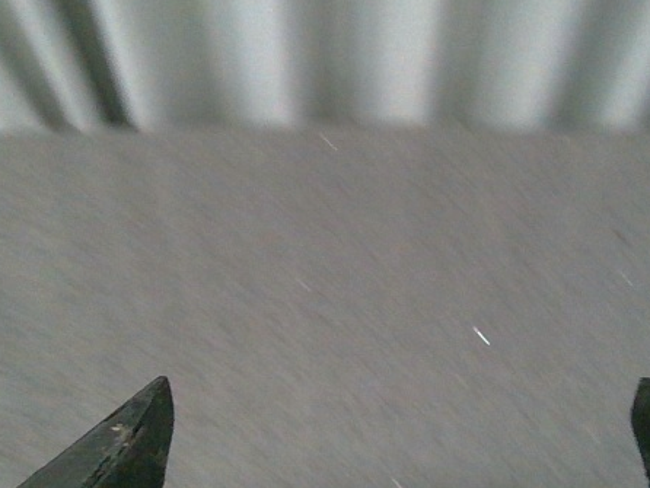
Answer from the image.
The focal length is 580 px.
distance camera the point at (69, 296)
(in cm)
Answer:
44.0 centimetres
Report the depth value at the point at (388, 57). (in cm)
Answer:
54.6 centimetres
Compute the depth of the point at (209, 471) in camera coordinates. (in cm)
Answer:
34.1 centimetres
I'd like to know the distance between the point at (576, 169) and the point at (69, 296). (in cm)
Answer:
45.1 centimetres
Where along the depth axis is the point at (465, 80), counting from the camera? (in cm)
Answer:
58.7 centimetres
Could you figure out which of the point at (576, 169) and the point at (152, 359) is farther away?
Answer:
The point at (576, 169)
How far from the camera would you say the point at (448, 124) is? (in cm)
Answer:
59.3 centimetres
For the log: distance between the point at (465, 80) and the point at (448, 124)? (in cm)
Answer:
4.6 centimetres
